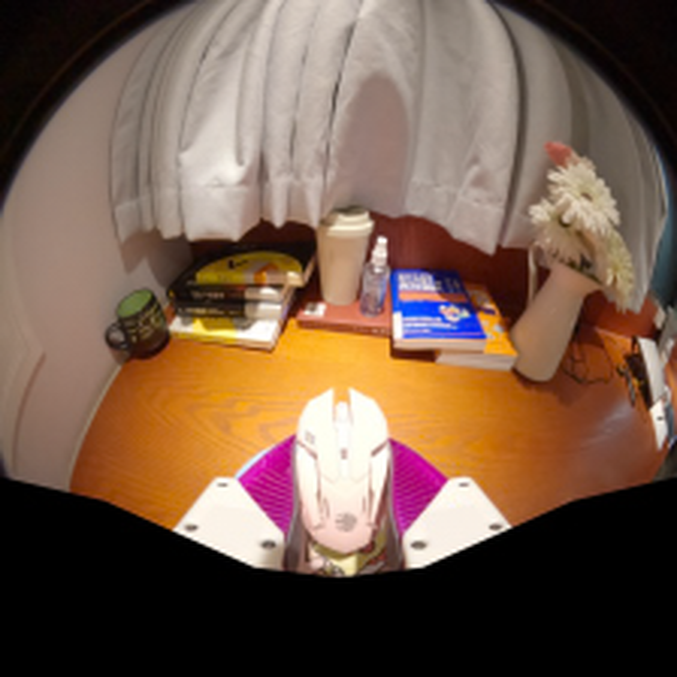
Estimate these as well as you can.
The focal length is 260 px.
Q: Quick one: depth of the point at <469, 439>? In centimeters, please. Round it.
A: About 30 cm from the camera.
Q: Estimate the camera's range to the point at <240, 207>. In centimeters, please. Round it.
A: The camera is 26 cm from the point at <240, 207>.
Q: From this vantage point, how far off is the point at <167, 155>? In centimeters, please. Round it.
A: Its depth is about 22 cm.
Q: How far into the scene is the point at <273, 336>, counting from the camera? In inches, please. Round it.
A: 16 in, roughly.
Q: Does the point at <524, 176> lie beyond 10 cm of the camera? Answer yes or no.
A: yes
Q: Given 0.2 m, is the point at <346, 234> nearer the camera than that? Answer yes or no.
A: no
